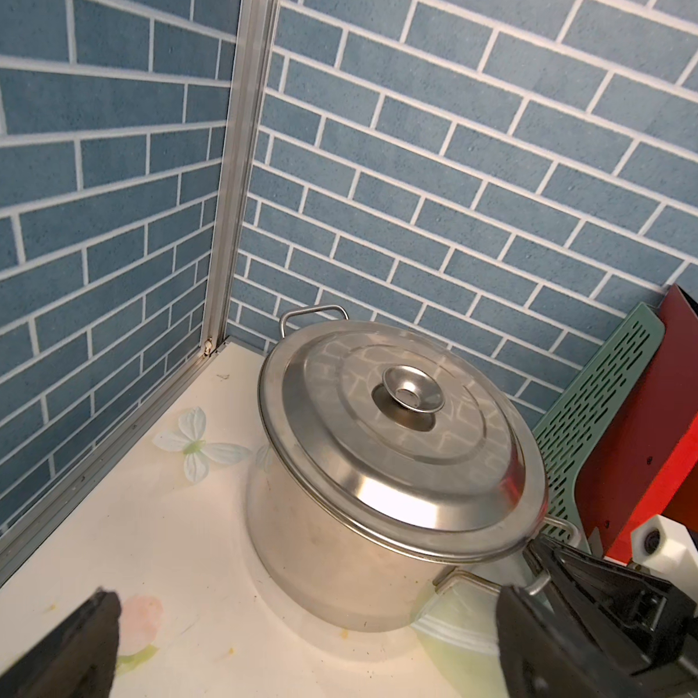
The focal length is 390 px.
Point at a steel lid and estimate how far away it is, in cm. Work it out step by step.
Pixel: (399, 437)
Endpoints: (269, 355), (537, 527)
Apparent span = √((537 − 269)² + (527 − 355)²) = 318 px
Real span ≈ 26.4 cm
Depth = focal length × real span / apparent span = 390 × 26.4 / 318 = 32.4 cm
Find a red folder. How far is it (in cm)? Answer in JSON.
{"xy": [694, 381], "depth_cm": 33.7}
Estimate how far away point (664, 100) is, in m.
0.394
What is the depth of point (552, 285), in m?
0.516
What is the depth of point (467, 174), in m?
0.481
